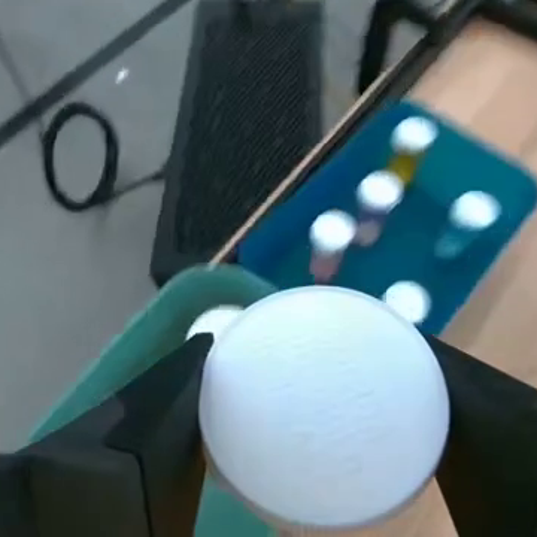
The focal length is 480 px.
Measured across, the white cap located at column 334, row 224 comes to 2.8 cm.
